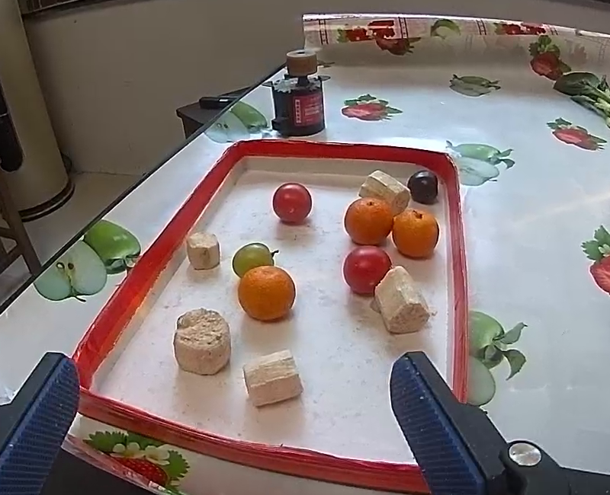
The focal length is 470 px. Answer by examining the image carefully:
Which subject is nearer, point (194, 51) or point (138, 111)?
point (194, 51)

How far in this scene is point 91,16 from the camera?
64.30 inches

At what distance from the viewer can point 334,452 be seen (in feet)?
0.72

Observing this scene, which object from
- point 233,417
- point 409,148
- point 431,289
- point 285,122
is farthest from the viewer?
point 285,122

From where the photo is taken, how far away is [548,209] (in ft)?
1.25

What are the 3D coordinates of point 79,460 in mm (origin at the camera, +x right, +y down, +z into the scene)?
(-102, 102, 186)

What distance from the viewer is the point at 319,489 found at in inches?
7.92

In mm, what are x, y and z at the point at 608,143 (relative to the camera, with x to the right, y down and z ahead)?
(383, -122, 485)

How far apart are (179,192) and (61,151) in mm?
2082

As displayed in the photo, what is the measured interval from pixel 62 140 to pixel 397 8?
169.1 cm

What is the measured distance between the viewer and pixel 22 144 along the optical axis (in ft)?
5.59

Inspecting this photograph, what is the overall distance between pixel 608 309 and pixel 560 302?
40 mm

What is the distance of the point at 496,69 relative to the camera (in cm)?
69.1

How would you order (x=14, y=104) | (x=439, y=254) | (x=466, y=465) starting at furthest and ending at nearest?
(x=14, y=104)
(x=439, y=254)
(x=466, y=465)

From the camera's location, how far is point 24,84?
5.351 feet

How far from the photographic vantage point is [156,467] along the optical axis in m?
0.21

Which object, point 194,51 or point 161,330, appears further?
point 194,51

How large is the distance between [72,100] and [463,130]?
1944mm

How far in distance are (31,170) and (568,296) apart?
80.75 inches

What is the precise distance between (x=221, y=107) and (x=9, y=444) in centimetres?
140.2

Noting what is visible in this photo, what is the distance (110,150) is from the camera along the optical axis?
204.3 cm

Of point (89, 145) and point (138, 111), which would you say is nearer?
point (138, 111)

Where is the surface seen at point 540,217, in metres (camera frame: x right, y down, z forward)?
(0.207, -0.024, 0.374)
